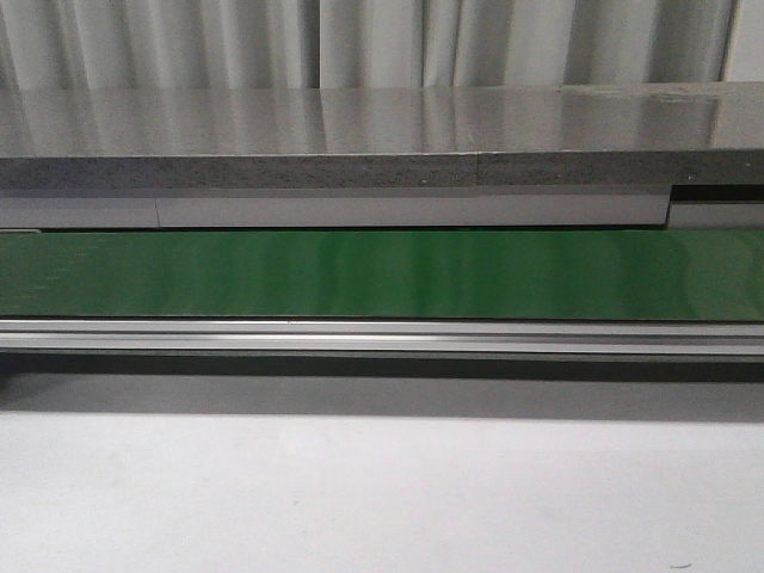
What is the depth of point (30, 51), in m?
1.249
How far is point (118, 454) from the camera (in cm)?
34.8
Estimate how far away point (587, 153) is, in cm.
63.8
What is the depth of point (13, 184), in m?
0.683
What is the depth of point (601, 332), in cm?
35.7
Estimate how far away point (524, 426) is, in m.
0.366
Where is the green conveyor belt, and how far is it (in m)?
(704, 273), 0.398 m
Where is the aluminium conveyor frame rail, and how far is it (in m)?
(474, 337), 0.360 m
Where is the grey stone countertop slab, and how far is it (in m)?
(244, 136), 1.290 m
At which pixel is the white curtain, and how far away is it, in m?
(45, 44), 1.261 m
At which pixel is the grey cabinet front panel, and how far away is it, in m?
(505, 207), 0.679 m
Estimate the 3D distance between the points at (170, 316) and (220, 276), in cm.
5.6
